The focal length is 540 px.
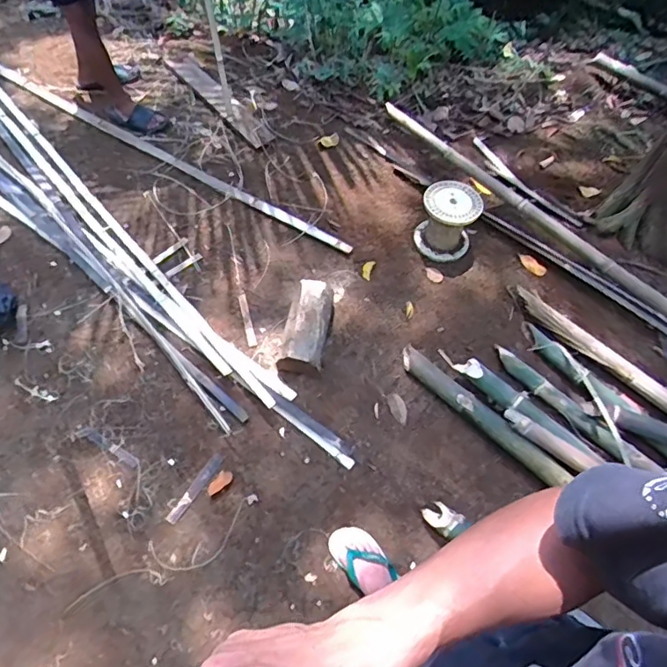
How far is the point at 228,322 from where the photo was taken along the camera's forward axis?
1759 mm

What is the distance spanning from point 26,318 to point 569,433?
1.68 meters

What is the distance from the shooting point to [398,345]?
1.74 m

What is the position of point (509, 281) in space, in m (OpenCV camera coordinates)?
(0.592, -0.176, 1.822)

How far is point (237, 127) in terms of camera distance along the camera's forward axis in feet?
7.25

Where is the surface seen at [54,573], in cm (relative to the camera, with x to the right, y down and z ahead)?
(-70.9, 60.9, 137.8)

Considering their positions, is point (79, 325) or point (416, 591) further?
point (79, 325)

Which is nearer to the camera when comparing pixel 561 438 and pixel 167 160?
pixel 561 438

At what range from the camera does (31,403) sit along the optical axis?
5.207 ft

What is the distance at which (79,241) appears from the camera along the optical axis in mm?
1857

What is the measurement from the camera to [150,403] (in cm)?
161.7

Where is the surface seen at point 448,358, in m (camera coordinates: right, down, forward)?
(0.357, 0.078, 1.688)

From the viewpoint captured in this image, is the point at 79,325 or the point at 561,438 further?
the point at 79,325

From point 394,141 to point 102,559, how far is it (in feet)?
6.21

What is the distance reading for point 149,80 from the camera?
7.766 ft

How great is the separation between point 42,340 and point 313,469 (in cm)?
94.5

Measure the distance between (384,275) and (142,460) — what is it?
0.97 m

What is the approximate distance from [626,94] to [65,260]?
96.80 inches

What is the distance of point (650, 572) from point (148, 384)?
1523mm

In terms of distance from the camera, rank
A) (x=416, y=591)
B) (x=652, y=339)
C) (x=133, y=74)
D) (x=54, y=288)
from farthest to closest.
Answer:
(x=133, y=74) → (x=54, y=288) → (x=652, y=339) → (x=416, y=591)

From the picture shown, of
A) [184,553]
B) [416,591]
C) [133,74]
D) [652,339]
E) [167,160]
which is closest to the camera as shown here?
[416,591]

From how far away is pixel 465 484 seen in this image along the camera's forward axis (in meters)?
1.52

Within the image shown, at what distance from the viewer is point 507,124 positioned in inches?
94.57
